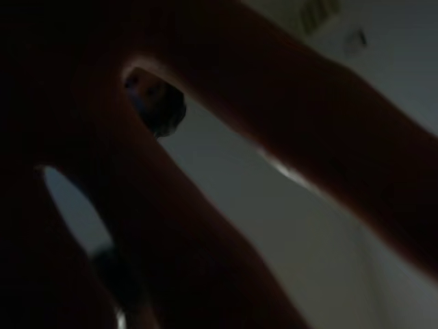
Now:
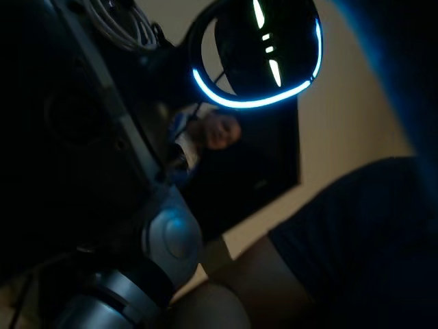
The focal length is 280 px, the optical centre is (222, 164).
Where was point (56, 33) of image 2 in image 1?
moved
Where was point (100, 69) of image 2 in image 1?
moved
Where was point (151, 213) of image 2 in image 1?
moved
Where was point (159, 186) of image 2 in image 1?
moved
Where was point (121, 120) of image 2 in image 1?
moved
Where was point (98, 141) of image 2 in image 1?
moved
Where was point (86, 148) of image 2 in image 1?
moved
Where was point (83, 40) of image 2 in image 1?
moved
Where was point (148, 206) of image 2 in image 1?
moved
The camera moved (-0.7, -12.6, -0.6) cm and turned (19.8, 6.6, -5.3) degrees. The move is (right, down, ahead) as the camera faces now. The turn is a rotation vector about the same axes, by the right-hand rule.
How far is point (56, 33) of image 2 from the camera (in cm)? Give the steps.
Match in image 1: it moved, so can't triangulate
Estimated depth ≈ 8.7 cm
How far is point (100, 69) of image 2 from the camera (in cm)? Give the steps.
Match in image 1: it moved, so can't triangulate
Estimated depth ≈ 9.5 cm
